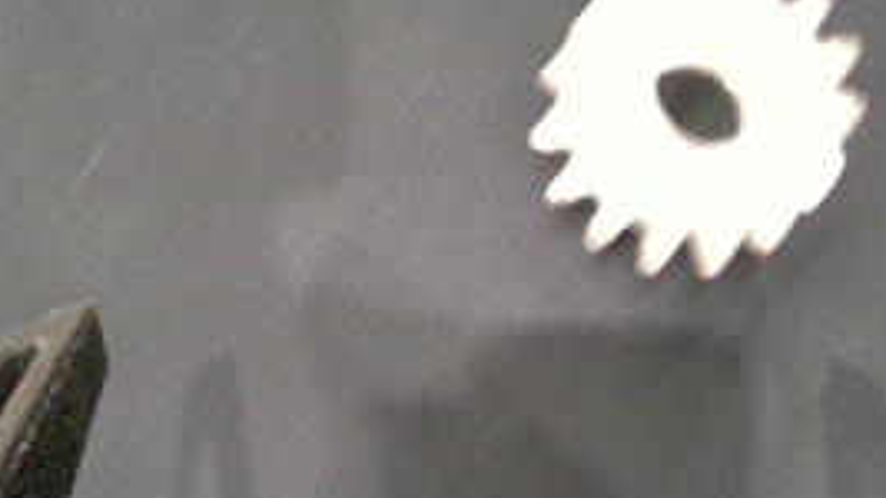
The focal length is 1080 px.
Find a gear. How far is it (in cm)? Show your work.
Pixel: (705, 114)
Edge pixels: (577, 19), (821, 202)
Apparent size = sqrt((821 - 577)^2 + (202 - 19)^2) = 305 px
Actual size: about 4.2 cm
Distance = focal length * actual size / apparent size = 1080 * 4.2 / 305 = 14.9 cm
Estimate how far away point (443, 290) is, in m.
0.175
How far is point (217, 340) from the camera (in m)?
0.176
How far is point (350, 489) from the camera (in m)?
0.175
